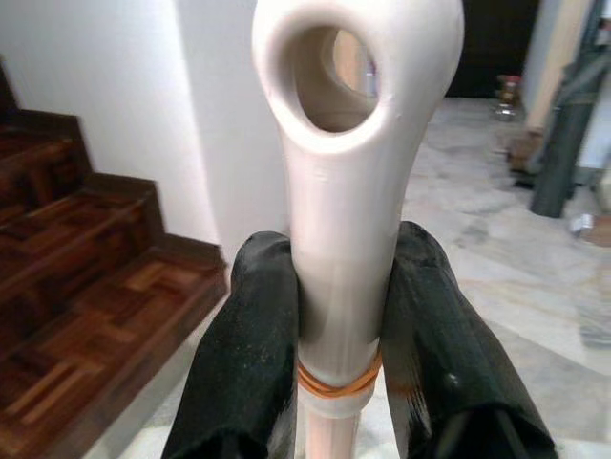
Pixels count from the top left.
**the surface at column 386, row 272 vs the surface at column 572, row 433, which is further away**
the surface at column 572, row 433

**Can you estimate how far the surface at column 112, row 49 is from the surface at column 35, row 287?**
~20.8 in

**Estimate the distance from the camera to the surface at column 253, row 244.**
~3.8 in

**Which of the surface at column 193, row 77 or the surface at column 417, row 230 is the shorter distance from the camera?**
the surface at column 417, row 230

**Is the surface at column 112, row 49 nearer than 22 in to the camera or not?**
no

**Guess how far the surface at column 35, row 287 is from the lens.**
~31.8 in

